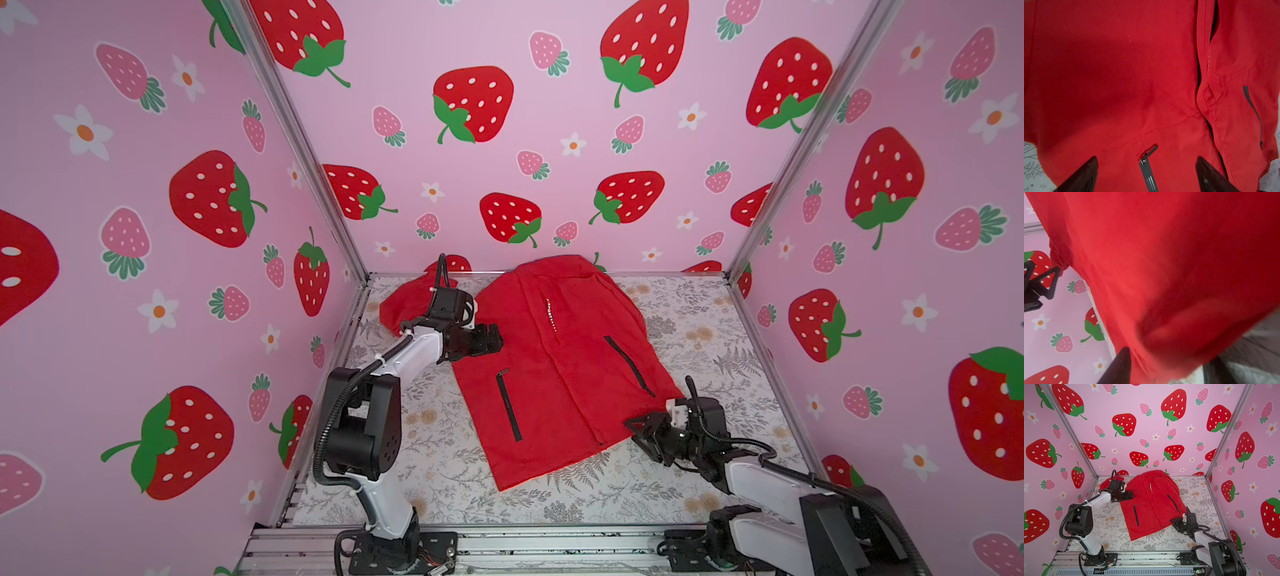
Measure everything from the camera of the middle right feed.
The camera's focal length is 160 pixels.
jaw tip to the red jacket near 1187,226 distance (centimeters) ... 7.3
